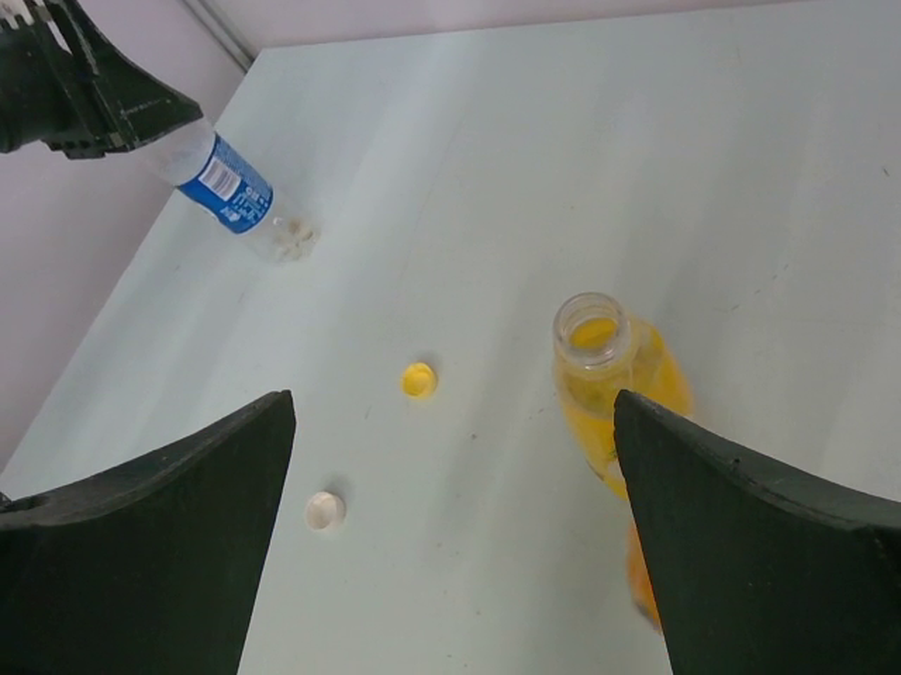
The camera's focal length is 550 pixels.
Input: Would a camera move just long enough to touch the white cap at (327, 509) be too short to touch the yellow juice bottle at (608, 352)?
Output: No
Input: Seen from the wrist camera, if the arm fetches the white cap at (327, 509) and brings it back to the gripper's starting point, is the trip out a move to the left?
Output: Yes
Input: Which side of the yellow juice bottle at (608, 352) needs a block so the yellow cap at (420, 380) can't slide sideways into it, right or left, from the camera's view?
Output: Left
Input: Taking error as where the robot ended minus where it should be, in image x increasing rightward: if it should be at the yellow juice bottle at (608, 352) but ended at the white cap at (327, 509), is the error positive or negative?
Output: Negative
